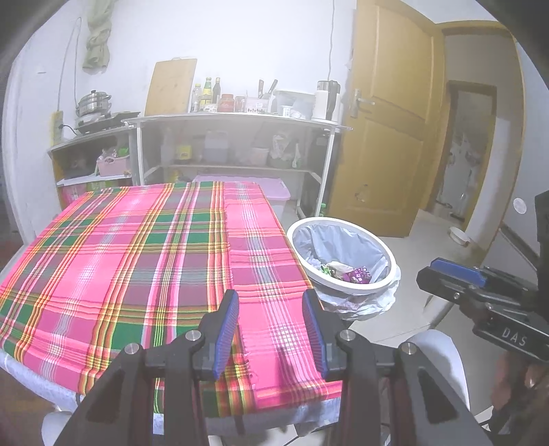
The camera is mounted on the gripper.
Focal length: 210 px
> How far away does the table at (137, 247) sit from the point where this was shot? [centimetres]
29.7 centimetres
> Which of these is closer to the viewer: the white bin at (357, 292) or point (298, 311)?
point (298, 311)
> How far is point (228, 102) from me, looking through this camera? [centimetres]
110.4 centimetres
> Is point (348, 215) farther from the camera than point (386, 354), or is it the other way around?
point (348, 215)
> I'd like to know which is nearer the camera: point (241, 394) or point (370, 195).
point (241, 394)
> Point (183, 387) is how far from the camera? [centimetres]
4.9 centimetres
